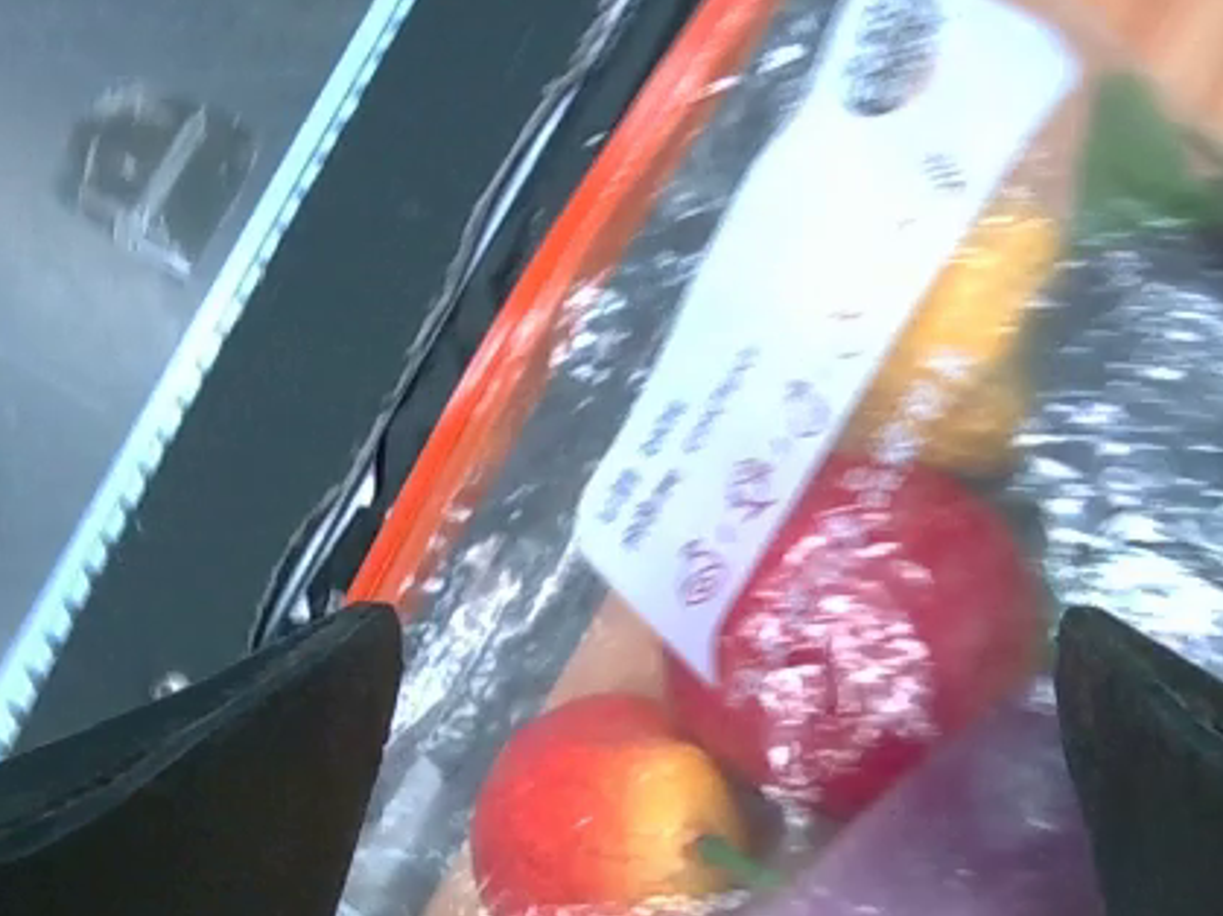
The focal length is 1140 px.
Give me a length estimate for the red fruit @ (x=880, y=628). (Unit: cm)
That's around 6.4 centimeters.
camera to the red fruit @ (x=880, y=628) distance pls
(Unit: cm)
It's about 19.4 centimeters away.
Can you estimate how wide the red fruit @ (x=880, y=628) actually is in cm?
I'd say 4.6 centimeters.
Now find how far the white label @ (x=938, y=80) is from the red fruit @ (x=880, y=628). (Unit: cm)
I get 10.5 centimeters.
